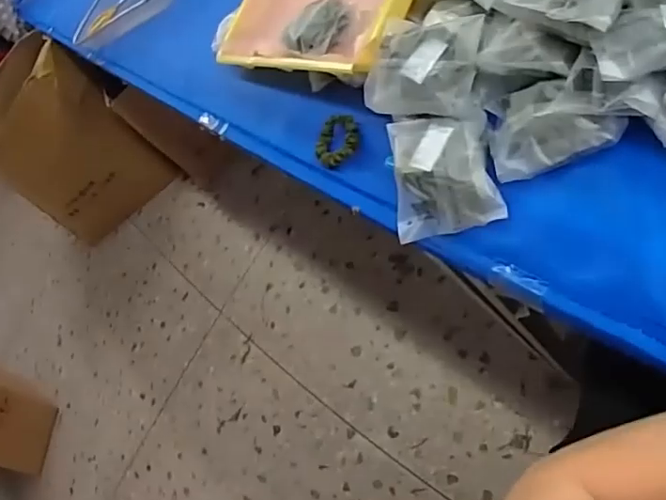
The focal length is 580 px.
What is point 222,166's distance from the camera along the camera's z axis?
2.08 m

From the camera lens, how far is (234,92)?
0.89 metres

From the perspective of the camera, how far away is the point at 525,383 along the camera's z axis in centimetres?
116.6

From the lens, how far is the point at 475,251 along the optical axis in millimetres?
528

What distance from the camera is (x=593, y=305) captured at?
17.36 inches

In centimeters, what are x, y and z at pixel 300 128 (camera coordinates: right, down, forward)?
(-4.5, -15.7, 74.6)

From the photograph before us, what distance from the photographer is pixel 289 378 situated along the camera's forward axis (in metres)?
1.54

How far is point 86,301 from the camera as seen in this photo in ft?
7.54

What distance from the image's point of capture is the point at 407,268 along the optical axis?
1.46 m

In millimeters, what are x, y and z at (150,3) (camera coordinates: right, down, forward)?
(-475, -585, 1287)

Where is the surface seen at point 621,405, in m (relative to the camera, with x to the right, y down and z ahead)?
(0.321, 0.186, 0.584)

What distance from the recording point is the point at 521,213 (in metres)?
0.51
